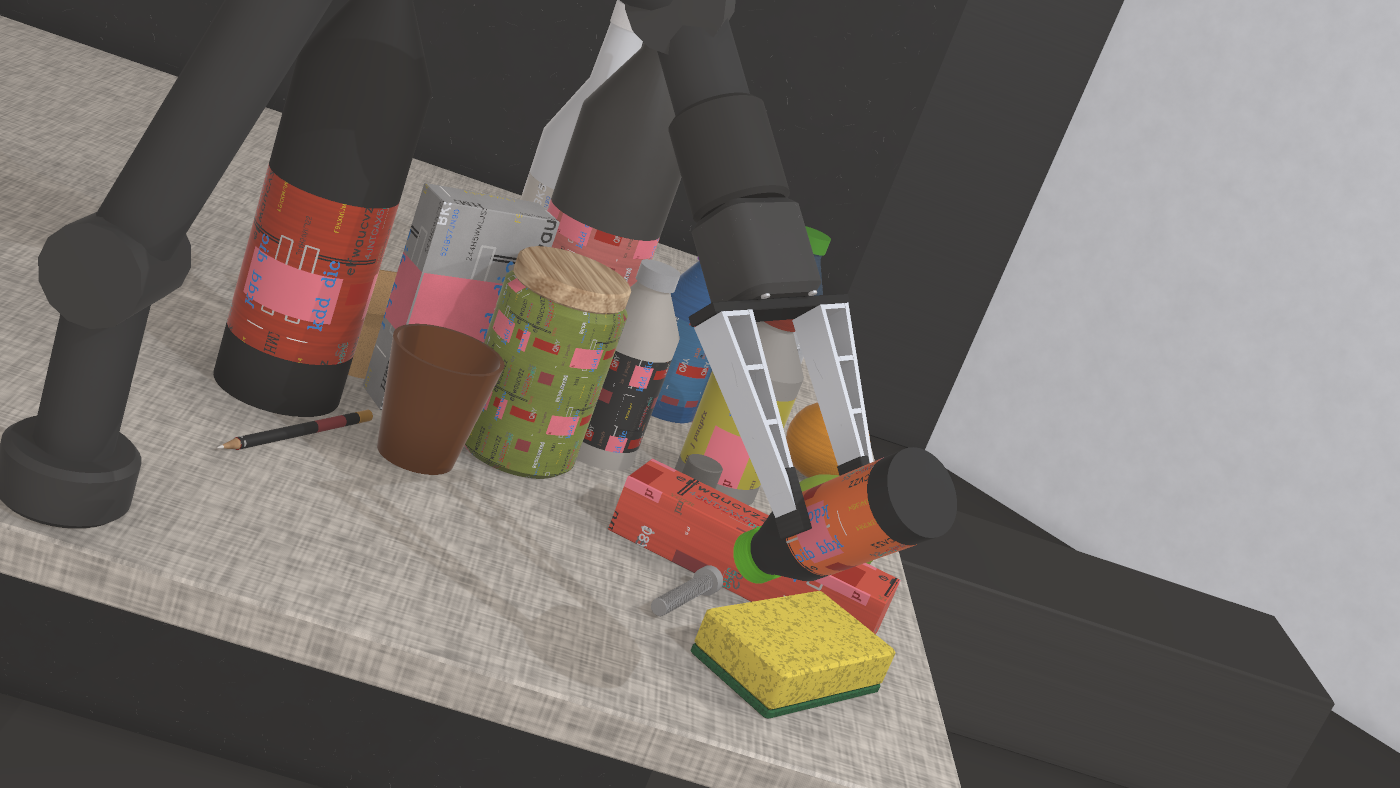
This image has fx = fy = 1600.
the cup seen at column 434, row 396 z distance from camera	104 centimetres
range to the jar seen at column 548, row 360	108 centimetres
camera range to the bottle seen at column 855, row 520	79 centimetres
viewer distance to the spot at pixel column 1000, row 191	381 centimetres
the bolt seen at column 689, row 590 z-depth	102 centimetres
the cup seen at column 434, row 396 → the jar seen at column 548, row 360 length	9 centimetres
